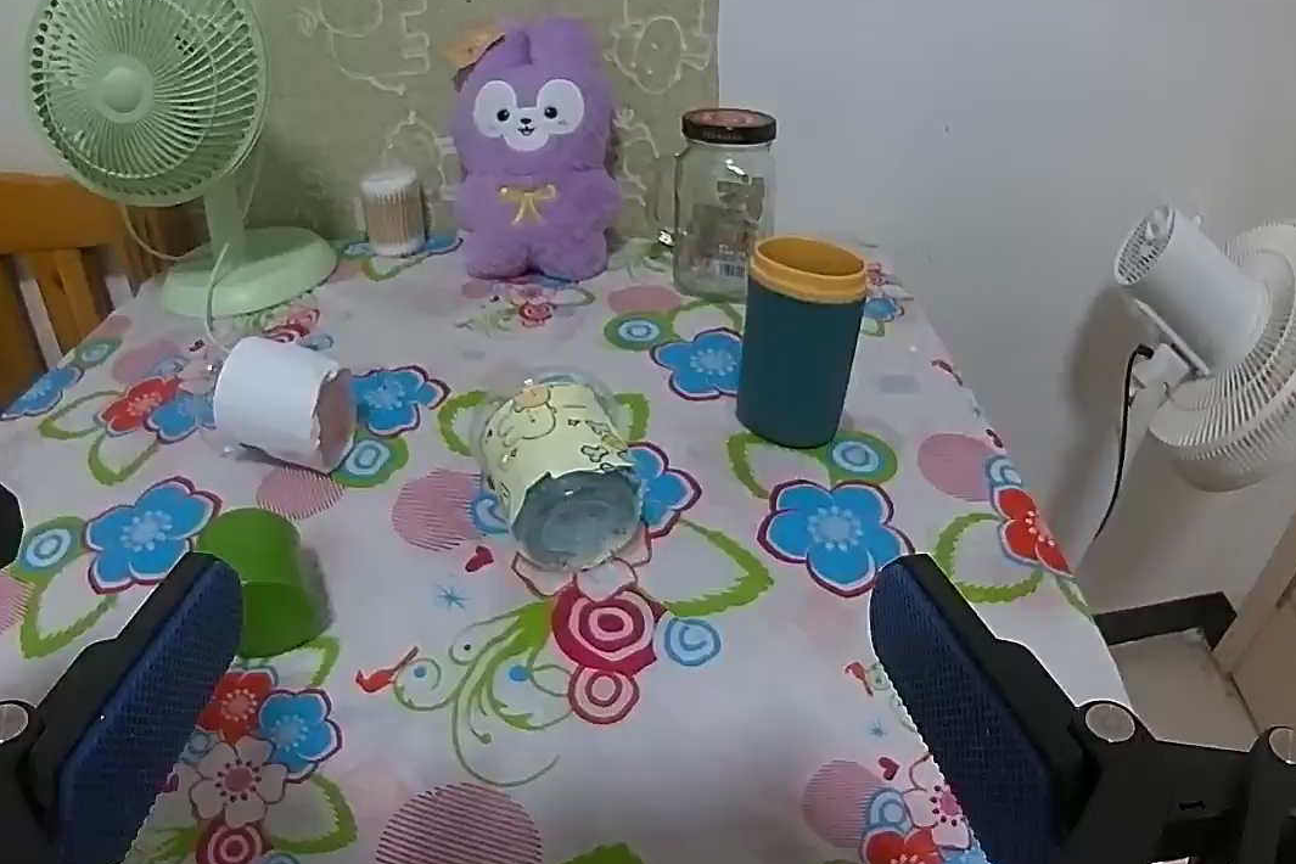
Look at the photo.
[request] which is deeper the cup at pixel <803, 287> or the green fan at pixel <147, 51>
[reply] the green fan
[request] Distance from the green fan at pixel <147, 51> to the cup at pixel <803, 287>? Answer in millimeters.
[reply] about 472 millimeters
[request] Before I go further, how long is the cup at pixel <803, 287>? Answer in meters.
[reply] about 0.119 meters
